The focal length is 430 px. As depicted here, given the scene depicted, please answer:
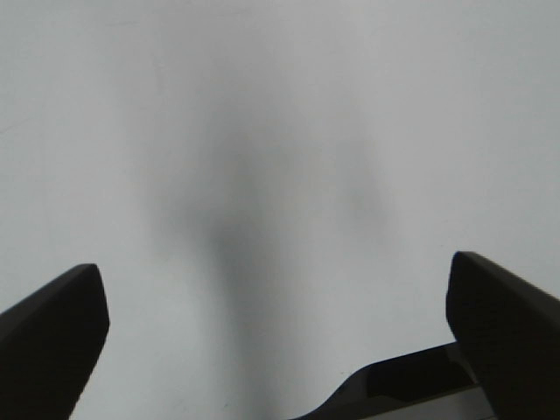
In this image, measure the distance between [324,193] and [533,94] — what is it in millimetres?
178

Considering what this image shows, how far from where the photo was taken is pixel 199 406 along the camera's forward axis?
0.975ft

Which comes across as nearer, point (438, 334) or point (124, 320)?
point (124, 320)

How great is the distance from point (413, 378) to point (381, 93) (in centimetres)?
20.9

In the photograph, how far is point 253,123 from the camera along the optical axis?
0.300m

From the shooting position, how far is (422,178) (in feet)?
1.044

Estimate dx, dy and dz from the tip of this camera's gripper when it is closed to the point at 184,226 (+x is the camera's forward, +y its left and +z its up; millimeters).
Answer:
(174, 64, 8)

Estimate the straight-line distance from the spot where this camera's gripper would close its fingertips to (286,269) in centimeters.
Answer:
18.6

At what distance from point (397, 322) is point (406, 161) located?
0.118 m

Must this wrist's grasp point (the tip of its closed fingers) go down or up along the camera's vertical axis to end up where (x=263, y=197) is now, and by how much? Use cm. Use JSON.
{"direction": "up", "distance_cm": 2.7}

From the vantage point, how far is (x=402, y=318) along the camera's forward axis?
31.7cm

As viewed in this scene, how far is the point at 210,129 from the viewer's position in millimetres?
296

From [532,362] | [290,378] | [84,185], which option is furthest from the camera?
[290,378]

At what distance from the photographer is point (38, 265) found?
28.2 cm

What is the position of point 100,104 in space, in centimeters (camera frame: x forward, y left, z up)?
(28.6, 11.7, 5.7)

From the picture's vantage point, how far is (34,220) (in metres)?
0.281

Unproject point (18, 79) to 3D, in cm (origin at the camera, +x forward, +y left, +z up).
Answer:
(27.9, 16.6, 7.1)

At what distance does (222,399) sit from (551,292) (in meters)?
0.257

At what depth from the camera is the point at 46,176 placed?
0.282m

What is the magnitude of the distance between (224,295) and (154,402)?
0.084 metres

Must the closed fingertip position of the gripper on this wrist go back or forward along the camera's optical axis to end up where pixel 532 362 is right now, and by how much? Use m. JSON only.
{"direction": "back", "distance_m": 0.034}

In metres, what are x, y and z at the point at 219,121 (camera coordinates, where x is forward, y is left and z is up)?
(0.297, 0.041, 0.048)

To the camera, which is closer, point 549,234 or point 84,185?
point 84,185

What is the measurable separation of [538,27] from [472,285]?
0.306 metres

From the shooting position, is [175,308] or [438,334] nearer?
[175,308]

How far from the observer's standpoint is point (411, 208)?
31.7 centimetres

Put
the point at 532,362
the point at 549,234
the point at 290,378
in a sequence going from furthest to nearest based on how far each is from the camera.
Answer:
1. the point at 549,234
2. the point at 290,378
3. the point at 532,362
